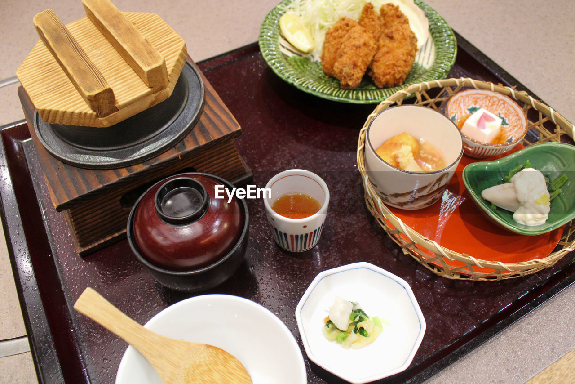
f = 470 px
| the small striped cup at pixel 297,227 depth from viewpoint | 39.8 centimetres |
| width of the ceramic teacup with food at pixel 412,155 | 8.6 centimetres |
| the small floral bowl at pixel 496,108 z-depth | 48.7 centimetres |
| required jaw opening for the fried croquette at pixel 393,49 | 4.5 centimetres |
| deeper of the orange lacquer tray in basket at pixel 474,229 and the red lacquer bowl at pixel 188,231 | the orange lacquer tray in basket |
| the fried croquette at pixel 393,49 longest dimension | 9.2 centimetres |
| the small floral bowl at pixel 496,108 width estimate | 8.2 centimetres |
